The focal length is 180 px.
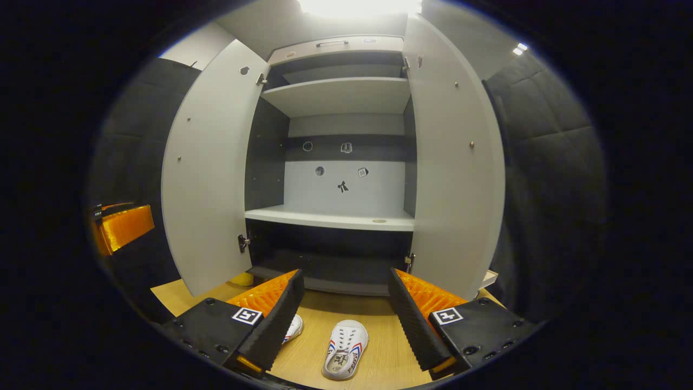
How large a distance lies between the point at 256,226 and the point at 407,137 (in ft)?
1.993

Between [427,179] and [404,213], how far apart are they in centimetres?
29.8

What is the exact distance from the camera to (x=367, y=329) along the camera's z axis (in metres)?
0.333

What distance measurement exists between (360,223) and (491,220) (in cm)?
29.8

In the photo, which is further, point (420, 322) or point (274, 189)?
point (274, 189)

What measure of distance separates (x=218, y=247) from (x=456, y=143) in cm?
52.1

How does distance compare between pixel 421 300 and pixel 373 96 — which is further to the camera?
pixel 373 96

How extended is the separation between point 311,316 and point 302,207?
1.527ft

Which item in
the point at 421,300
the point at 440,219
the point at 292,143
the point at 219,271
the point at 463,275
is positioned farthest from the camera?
the point at 292,143

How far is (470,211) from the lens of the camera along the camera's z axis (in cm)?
15.6

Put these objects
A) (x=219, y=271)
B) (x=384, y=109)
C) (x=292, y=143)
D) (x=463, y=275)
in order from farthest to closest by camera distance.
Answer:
1. (x=292, y=143)
2. (x=384, y=109)
3. (x=219, y=271)
4. (x=463, y=275)

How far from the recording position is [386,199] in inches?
25.42

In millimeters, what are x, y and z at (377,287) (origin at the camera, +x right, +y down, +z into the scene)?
(75, 261, 392)

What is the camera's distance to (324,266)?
505mm

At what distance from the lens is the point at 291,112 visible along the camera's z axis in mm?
593

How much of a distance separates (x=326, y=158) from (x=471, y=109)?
577 mm

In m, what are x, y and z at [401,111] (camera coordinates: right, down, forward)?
(0.207, -0.389, 0.577)

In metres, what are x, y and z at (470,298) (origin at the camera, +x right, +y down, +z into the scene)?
(0.127, 0.117, 0.117)

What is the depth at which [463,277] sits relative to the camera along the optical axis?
14.4cm

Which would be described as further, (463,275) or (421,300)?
(463,275)

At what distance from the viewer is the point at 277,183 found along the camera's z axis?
0.625 m

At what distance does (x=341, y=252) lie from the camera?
628 mm

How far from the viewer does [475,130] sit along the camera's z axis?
0.433 ft
